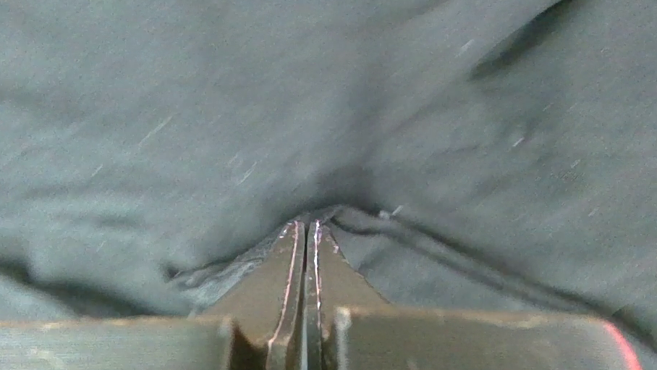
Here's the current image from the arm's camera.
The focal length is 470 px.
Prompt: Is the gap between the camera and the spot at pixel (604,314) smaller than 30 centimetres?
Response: yes

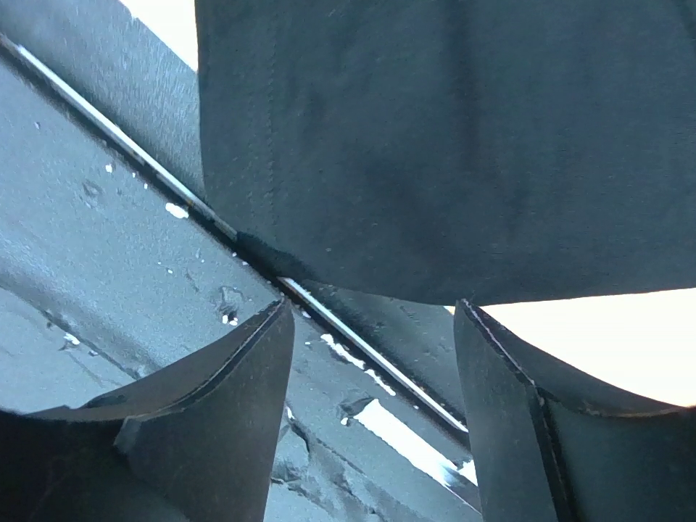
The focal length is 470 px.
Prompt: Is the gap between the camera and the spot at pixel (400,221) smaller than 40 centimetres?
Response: yes

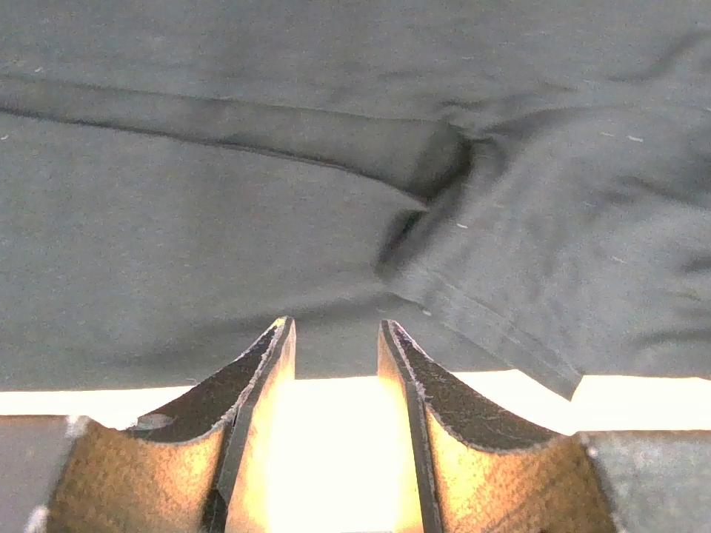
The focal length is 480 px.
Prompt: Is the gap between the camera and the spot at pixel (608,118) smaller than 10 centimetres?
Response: no

